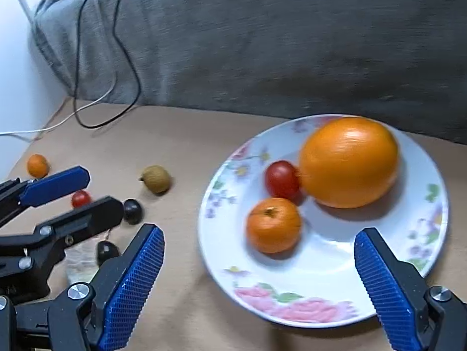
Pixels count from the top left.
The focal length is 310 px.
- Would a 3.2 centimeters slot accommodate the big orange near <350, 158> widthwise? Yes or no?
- no
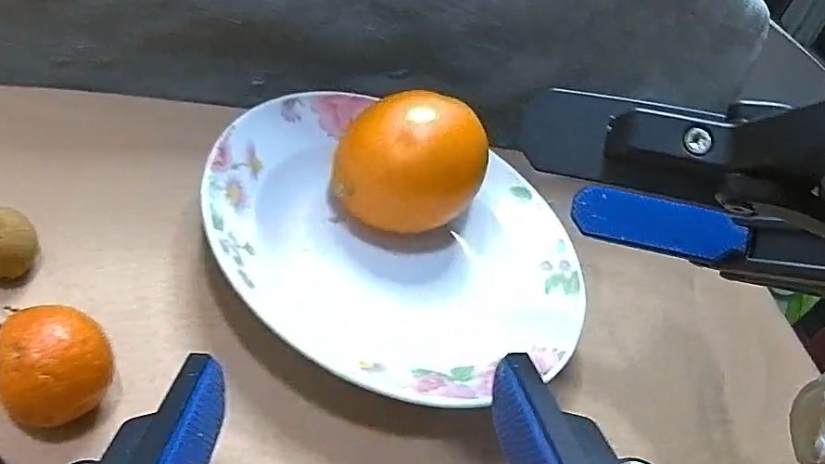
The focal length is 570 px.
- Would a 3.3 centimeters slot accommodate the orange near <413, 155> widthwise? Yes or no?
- no
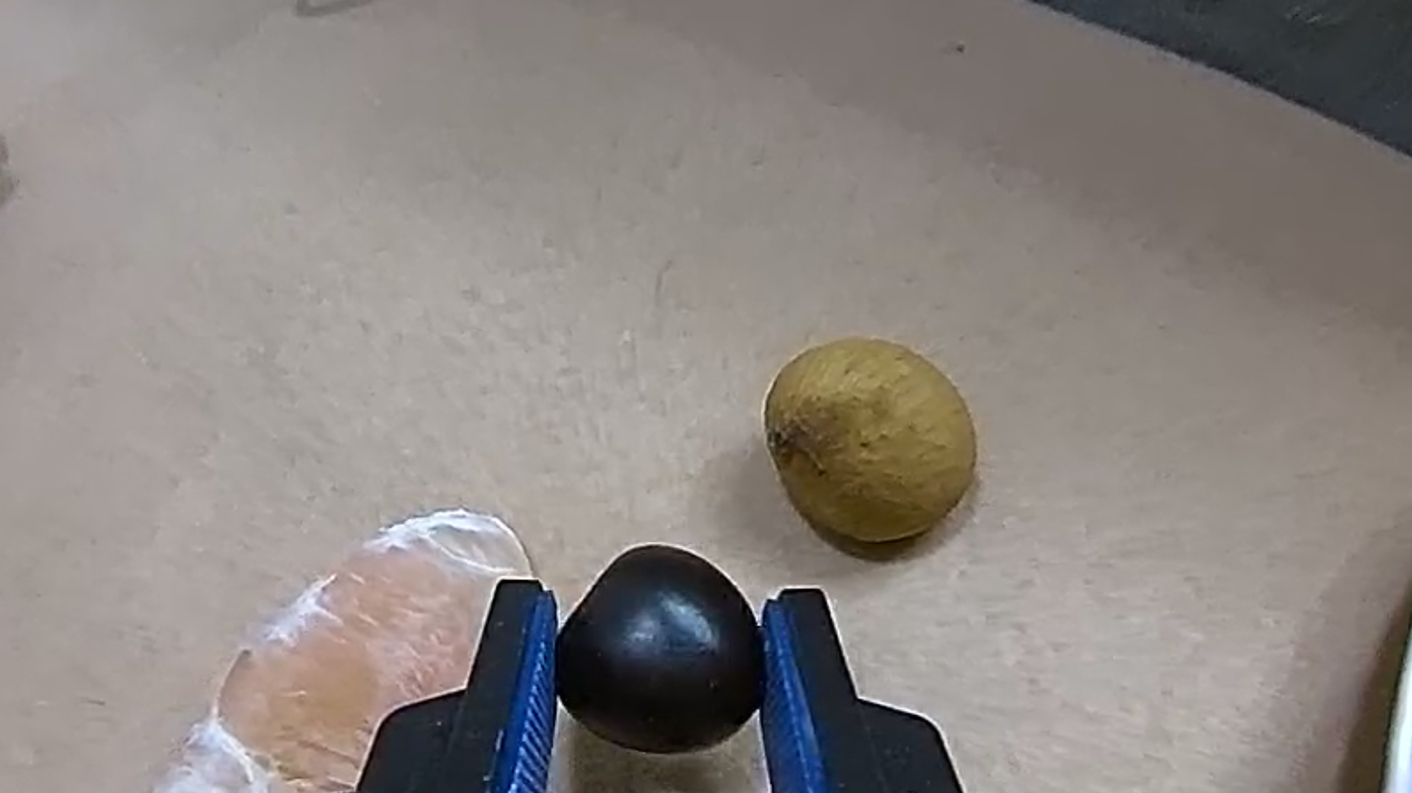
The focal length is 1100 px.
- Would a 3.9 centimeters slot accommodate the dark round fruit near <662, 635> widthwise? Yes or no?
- yes
